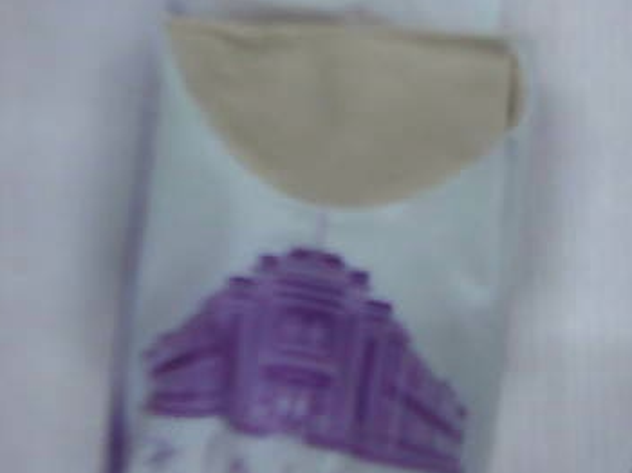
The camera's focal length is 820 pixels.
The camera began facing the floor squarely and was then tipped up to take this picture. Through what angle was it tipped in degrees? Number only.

13

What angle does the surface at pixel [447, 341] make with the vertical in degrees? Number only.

88

